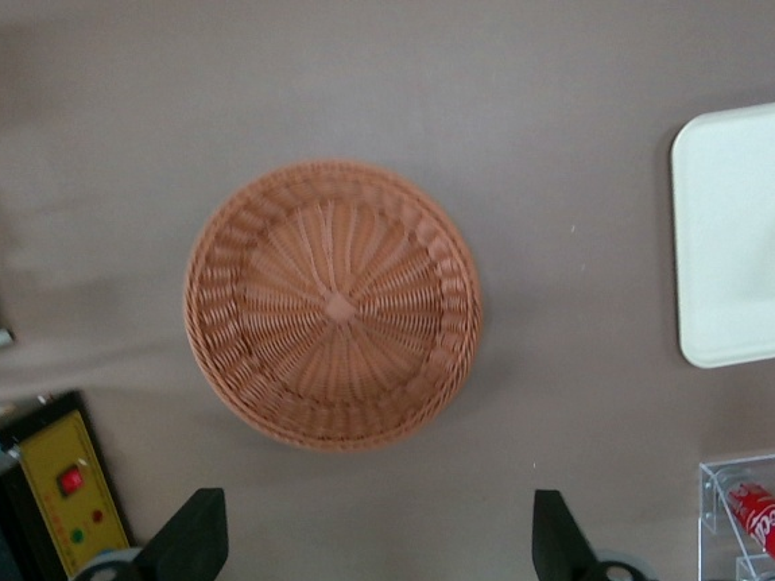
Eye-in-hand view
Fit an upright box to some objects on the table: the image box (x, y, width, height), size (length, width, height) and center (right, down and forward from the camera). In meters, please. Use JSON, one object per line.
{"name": "round wicker basket", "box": [185, 160, 296, 290], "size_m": [0.283, 0.280, 0.055], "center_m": [-0.054, 0.019, 0.546]}

